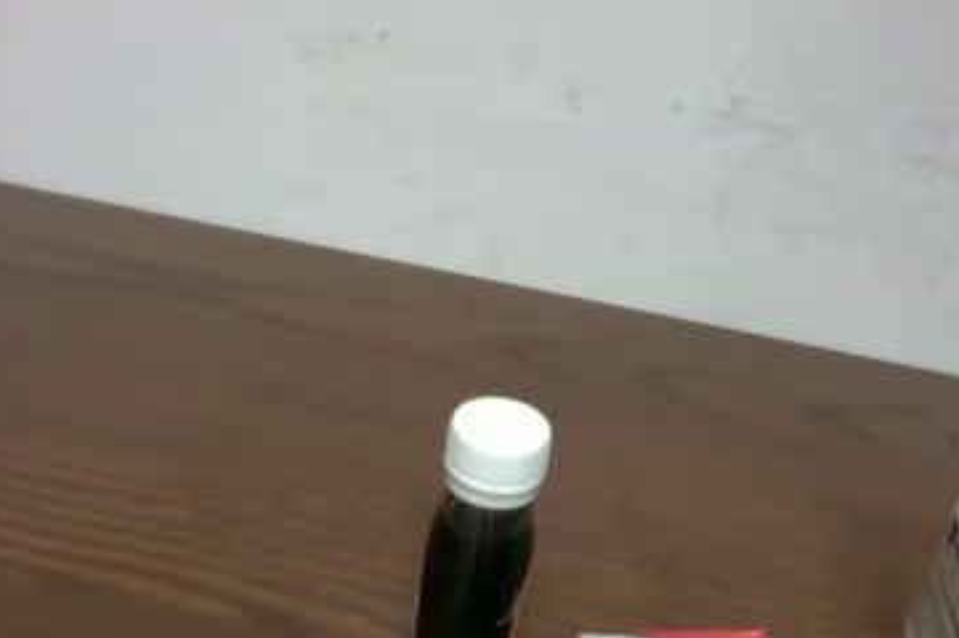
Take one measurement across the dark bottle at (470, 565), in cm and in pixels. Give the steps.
Real size ≈ 2.9 cm
Edges: (427, 557), (523, 576)
Size in pixels = √((523 - 427)² + (576 - 557)²) = 98 px
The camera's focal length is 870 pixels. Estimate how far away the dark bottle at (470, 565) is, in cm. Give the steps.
Depth = focal length · real size / size in pixels = 870 · 2.9 / 98 = 25.7 cm
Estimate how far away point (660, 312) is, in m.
0.608
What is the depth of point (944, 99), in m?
0.519
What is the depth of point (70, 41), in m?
0.543
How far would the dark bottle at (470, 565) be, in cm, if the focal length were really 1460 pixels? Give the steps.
Depth = focal length · real size / size in pixels = 1460 · 2.9 / 98 = 43.2 cm
